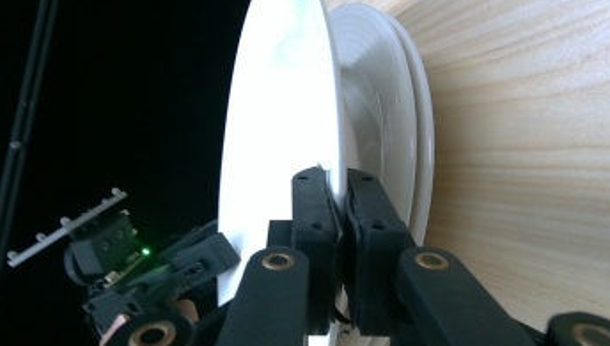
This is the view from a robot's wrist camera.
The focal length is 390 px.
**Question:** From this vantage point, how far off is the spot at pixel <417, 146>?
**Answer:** I'd estimate 137mm.

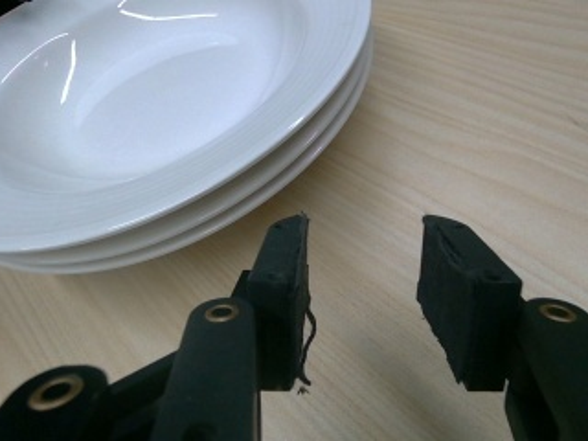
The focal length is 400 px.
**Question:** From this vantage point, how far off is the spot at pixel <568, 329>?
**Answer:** I'd estimate 60mm.

